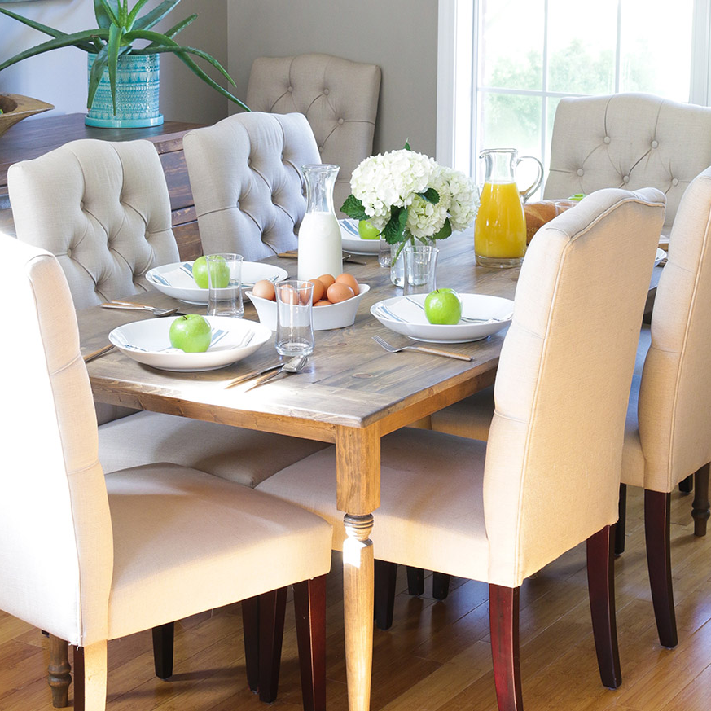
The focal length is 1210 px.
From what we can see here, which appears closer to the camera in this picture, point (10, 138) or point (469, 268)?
point (469, 268)

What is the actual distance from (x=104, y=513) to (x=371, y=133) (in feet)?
8.92

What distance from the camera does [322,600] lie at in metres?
2.02

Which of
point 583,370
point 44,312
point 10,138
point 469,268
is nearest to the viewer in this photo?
point 44,312

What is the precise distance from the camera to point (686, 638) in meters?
2.51

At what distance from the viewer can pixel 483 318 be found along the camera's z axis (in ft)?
7.47

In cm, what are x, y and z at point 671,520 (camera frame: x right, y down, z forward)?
(82, 43, 315)

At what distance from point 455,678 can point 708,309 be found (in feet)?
2.84

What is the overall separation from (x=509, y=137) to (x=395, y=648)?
7.12 ft

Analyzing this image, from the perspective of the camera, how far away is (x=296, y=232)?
330 cm

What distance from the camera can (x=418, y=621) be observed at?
2597 mm

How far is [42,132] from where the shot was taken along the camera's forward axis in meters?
3.67

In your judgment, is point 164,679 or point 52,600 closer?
point 52,600

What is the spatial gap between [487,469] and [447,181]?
0.76m

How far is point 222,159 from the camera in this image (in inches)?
117

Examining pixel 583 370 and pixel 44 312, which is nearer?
pixel 44 312

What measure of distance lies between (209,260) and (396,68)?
216cm

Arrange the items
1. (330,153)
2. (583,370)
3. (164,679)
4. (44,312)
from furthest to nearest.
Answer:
1. (330,153)
2. (164,679)
3. (583,370)
4. (44,312)

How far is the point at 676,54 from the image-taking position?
3.73 m

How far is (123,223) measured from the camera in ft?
8.84

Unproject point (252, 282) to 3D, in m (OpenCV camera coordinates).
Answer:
(-0.22, -0.16, 2.60)

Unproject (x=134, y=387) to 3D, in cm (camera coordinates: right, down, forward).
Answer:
(-35, 5, 194)

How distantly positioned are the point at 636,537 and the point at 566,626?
1.79 ft
